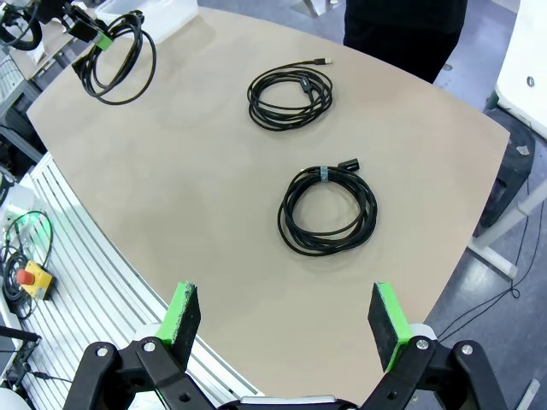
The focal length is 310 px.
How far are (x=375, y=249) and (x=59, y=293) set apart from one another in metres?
0.745

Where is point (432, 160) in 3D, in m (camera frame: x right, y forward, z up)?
(0.254, 0.452, 0.084)

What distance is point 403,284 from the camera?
1.273 ft

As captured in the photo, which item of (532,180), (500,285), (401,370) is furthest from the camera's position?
(532,180)

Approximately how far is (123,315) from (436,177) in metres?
0.662

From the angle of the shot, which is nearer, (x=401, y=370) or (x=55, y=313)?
(x=401, y=370)

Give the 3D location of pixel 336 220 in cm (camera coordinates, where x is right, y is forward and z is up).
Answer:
(8.8, 44.0, -1.2)

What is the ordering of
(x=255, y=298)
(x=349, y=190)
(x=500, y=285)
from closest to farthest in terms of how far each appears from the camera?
(x=255, y=298), (x=349, y=190), (x=500, y=285)

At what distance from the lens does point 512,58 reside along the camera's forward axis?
548 mm

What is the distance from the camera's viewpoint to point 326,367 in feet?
1.192

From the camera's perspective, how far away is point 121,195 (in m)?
0.529

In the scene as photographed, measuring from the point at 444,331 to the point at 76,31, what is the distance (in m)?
1.481

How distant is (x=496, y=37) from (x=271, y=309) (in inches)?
106.76

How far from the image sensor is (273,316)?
0.402 metres

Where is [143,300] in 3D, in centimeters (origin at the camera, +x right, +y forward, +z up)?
(-27.9, 59.5, -18.6)

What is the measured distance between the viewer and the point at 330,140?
0.496 meters

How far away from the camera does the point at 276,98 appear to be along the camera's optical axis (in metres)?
0.553

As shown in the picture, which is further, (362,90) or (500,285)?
(500,285)

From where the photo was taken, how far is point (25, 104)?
2.090m

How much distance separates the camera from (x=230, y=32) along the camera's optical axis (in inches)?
26.41

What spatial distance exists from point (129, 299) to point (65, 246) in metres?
0.274

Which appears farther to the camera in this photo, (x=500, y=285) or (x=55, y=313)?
(x=500, y=285)

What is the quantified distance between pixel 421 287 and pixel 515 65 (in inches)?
25.09
